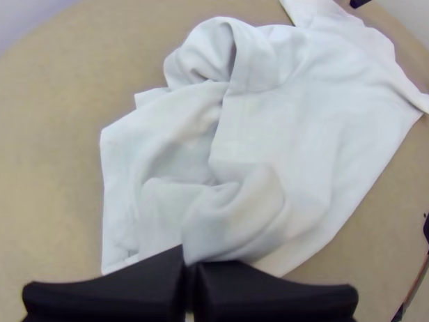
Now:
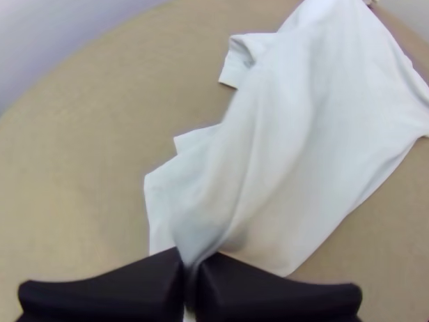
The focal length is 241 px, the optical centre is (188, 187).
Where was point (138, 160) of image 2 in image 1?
[98, 119]
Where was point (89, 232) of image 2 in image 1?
[47, 190]
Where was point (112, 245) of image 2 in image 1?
[68, 203]
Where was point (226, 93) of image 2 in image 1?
hidden
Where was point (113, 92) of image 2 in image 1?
[81, 55]
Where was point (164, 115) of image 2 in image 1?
[128, 76]
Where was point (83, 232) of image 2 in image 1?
[42, 191]
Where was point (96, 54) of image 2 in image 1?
[68, 21]
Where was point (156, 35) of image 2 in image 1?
[129, 3]
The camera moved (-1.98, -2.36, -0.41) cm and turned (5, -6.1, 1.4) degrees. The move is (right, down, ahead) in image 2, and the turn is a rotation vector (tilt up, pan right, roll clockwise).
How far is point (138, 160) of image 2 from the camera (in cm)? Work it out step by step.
Same point in image 1: (98, 119)
Lens distortion: too large to triangulate
Depth by eye ≈ 29.1 cm
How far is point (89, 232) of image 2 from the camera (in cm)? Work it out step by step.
Same point in image 1: (47, 190)
Lens distortion: too large to triangulate
Depth by eye ≈ 26.6 cm
